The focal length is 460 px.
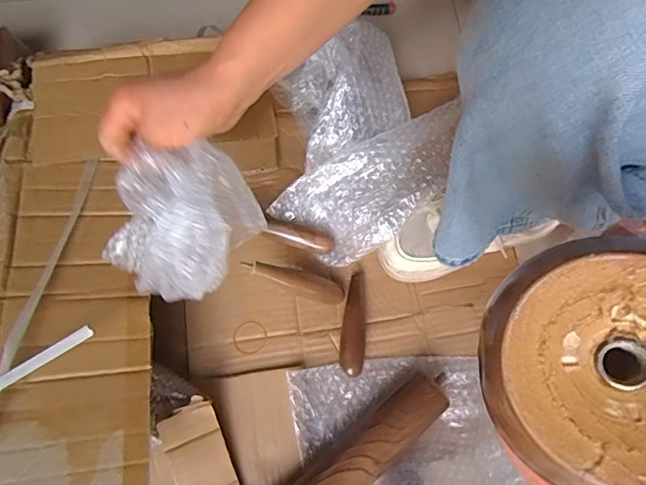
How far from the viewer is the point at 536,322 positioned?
122 millimetres

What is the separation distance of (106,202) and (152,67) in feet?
0.592

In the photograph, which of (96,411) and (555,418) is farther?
(96,411)

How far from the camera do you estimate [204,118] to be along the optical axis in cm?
34.3

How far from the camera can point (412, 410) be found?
0.490 meters

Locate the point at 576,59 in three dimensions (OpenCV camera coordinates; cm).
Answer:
(9.7, -7.0, 17.6)

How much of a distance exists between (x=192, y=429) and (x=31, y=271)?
230mm

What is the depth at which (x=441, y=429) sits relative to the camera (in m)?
0.525

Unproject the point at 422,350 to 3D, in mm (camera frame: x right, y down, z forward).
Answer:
(121, 131, 558)

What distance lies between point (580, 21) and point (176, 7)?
749 millimetres

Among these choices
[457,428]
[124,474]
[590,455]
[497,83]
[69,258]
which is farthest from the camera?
[457,428]

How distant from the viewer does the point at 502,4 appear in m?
0.190

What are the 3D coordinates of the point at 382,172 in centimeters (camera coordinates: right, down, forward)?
(7.1, -8.3, 54.5)

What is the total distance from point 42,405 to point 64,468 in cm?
5.9

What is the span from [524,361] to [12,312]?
471 mm

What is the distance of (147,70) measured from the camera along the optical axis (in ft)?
1.852

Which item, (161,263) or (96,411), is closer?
(161,263)

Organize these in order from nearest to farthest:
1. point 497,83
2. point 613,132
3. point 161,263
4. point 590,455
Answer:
1. point 590,455
2. point 613,132
3. point 497,83
4. point 161,263

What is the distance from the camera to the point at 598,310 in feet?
0.384

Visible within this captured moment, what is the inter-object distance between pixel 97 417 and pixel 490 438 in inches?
15.01

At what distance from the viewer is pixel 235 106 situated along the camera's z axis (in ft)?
1.159

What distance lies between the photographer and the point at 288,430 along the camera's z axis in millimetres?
521

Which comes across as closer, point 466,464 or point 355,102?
point 466,464
